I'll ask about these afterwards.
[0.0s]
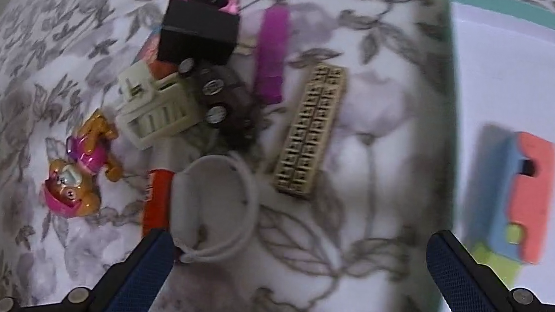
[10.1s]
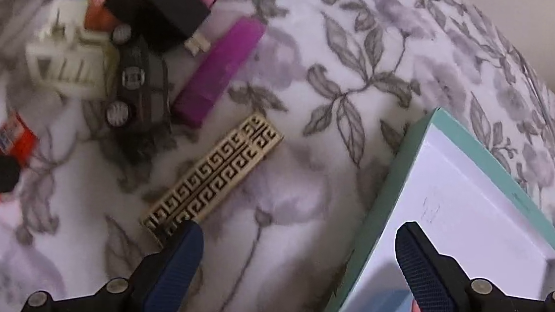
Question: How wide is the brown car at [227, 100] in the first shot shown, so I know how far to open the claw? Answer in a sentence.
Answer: The real width of the brown car at [227, 100] in the first shot shown is roughly 1.1 inches.

